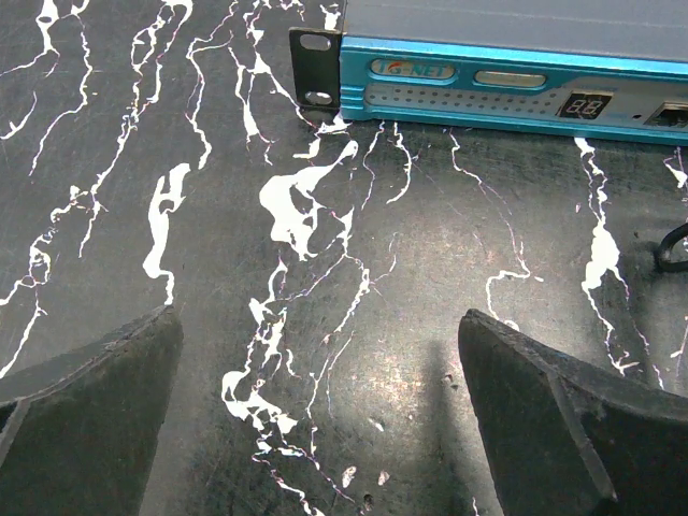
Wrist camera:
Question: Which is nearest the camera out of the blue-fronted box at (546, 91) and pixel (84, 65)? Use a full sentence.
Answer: The nearer to the camera, of the blue-fronted box at (546, 91) and pixel (84, 65), is the blue-fronted box at (546, 91).

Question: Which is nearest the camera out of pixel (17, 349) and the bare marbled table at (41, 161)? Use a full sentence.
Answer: The nearer to the camera, of pixel (17, 349) and the bare marbled table at (41, 161), is pixel (17, 349).

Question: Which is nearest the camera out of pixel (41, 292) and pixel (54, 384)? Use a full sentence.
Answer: The nearer to the camera, of pixel (41, 292) and pixel (54, 384), is pixel (54, 384).

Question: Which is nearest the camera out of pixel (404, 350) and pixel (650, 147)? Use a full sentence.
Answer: The nearer to the camera, of pixel (404, 350) and pixel (650, 147), is pixel (404, 350).

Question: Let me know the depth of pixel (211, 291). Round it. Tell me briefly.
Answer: Pixel (211, 291) lies at roughly 7 inches from the camera.

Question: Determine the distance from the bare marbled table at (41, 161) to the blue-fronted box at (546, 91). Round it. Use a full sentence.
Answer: The real-world distance between the bare marbled table at (41, 161) and the blue-fronted box at (546, 91) is approximately 8 inches.

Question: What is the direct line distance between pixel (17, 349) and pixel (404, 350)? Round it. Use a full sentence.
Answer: The direct distance between pixel (17, 349) and pixel (404, 350) works out to 6 inches.

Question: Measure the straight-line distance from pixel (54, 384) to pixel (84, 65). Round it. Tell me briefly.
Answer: distance from pixel (54, 384) to pixel (84, 65) is roughly 8 inches

